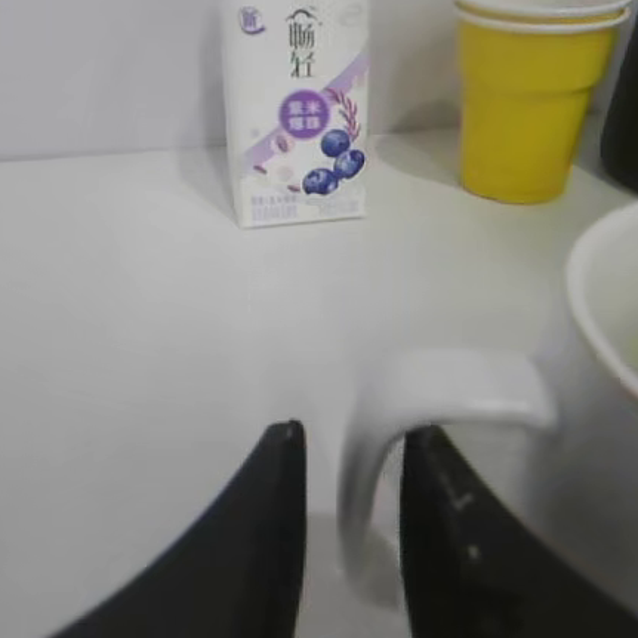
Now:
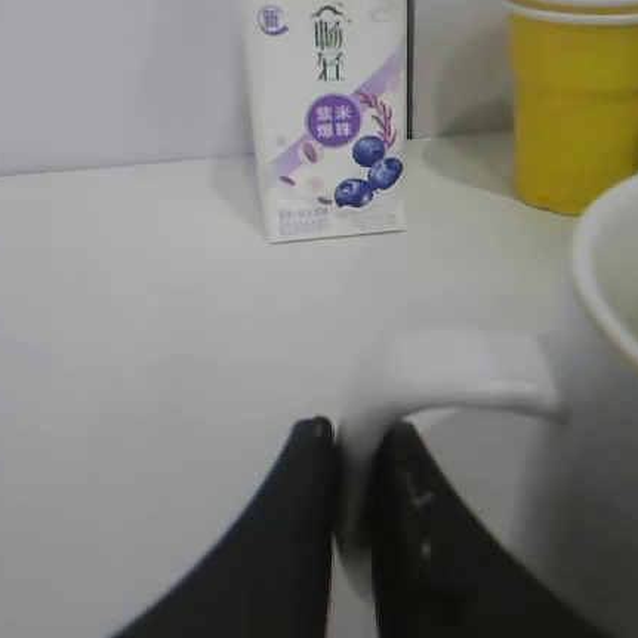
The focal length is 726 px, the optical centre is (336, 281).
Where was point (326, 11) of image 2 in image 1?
[300, 14]
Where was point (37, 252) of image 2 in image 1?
[17, 235]
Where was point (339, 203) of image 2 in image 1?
[307, 191]
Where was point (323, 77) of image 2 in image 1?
[295, 74]
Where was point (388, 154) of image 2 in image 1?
[353, 146]
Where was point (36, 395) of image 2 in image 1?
[37, 364]
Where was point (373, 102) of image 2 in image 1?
[341, 99]
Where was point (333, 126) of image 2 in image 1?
[304, 120]
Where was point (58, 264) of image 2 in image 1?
[39, 246]
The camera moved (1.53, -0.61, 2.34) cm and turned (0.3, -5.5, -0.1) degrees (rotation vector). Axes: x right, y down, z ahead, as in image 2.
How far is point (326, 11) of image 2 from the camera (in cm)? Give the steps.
Match in image 1: (300, 14)
Lens distortion: small
Without the rotation = (300, 14) rotated by (-0.3, 5.5, 0.1) degrees = (370, 18)
Parallax in x = 370 - 326 = 44 px
Pixels from centre = 370 - 336 = 34 px
Depth = (focal length * move right - pixels from centre * move ahead) / parallax = (726 * 1.53 - 34 * 2.34) / 44 = (1110.78 - 79.56) / 44 = 1031.22 / 44 = 23.4 cm
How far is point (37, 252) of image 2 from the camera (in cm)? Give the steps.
Match in image 1: (17, 235)
Lens distortion: small
Without the rotation = (17, 235) rotated by (-0.3, 5.5, 0.1) degrees = (97, 240)
Parallax in x = 97 - 37 = 60 px
Pixels from centre = 97 - 336 = -239 px
Depth = (focal length * move right - pixels from centre * move ahead) / parallax = (726 * 1.53 - (-239) * 2.34) / 60 = (1110.78 - (-559.26)) / 60 = 1670.04 / 60 = 27.8 cm
